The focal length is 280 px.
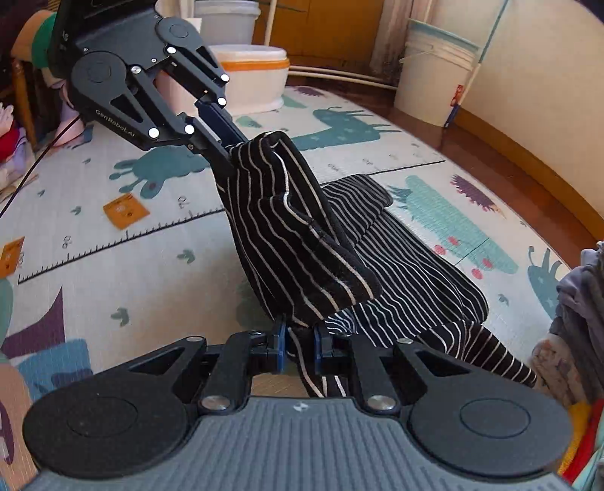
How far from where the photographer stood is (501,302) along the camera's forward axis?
351 millimetres

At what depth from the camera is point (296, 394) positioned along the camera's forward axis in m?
0.228

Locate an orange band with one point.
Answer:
(256, 65)

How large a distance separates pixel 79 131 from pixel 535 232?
129.9 centimetres

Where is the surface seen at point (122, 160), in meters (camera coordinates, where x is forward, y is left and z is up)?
(0.474, 0.359, 0.193)

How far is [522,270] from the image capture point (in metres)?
0.416

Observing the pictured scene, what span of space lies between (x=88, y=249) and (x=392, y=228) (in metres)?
0.422

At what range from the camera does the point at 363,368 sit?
0.071 m

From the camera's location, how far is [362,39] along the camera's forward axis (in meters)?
1.312

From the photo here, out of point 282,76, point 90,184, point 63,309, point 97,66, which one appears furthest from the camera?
point 282,76

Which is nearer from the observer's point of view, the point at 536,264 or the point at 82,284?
the point at 82,284

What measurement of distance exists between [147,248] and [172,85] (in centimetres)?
49.9

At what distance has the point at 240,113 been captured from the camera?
0.719 metres

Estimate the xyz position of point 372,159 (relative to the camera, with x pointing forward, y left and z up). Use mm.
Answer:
(602, -171, 217)

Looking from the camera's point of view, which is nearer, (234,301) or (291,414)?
(291,414)

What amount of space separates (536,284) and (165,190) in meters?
0.698

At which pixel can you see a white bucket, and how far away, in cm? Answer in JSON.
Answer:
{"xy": [434, 76], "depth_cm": 90.1}

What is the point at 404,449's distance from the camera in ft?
0.136

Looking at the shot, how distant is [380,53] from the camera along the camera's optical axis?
1.279 m
